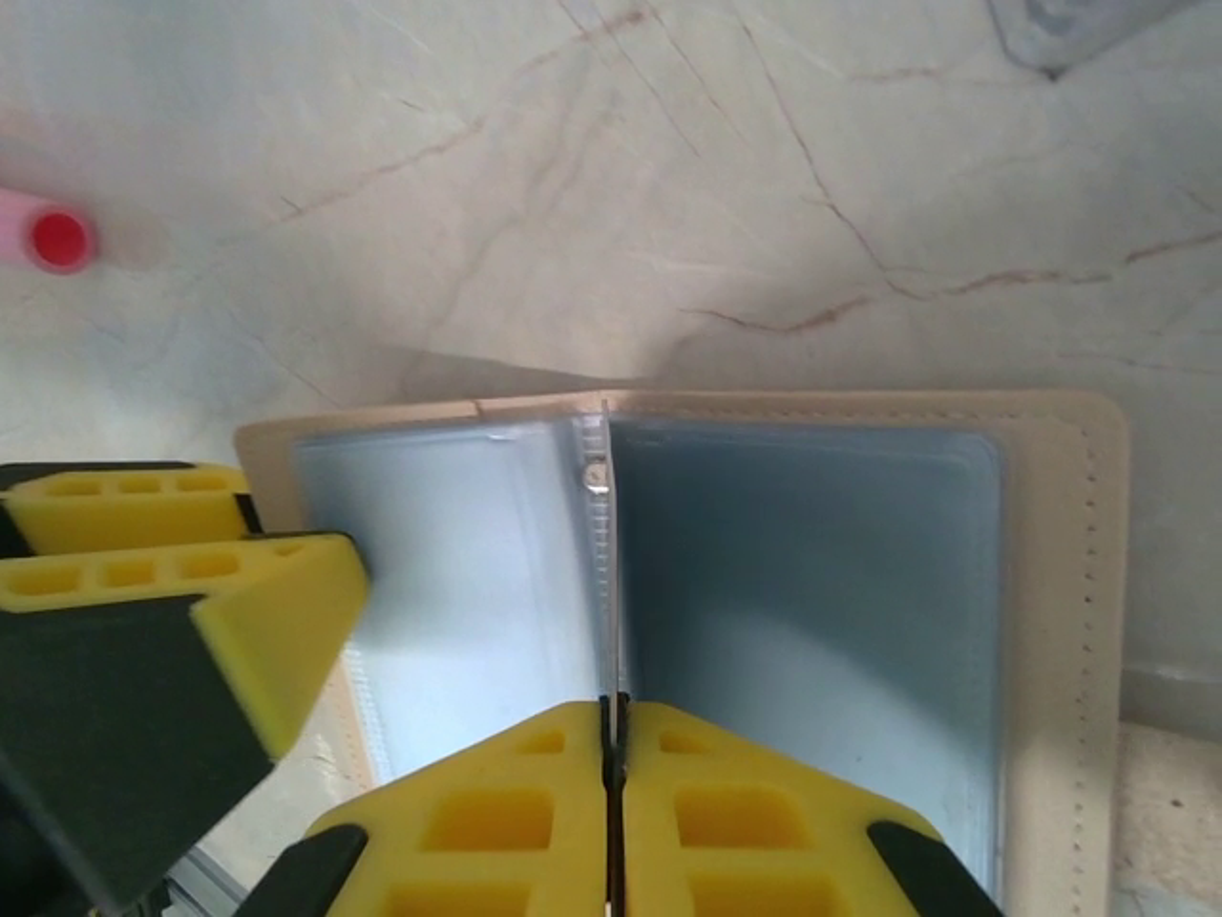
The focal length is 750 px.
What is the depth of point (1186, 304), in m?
0.083
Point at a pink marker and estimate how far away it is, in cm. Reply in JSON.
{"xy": [48, 237], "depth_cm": 22.6}
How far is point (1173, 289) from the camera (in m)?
0.083
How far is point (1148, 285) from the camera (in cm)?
8.4
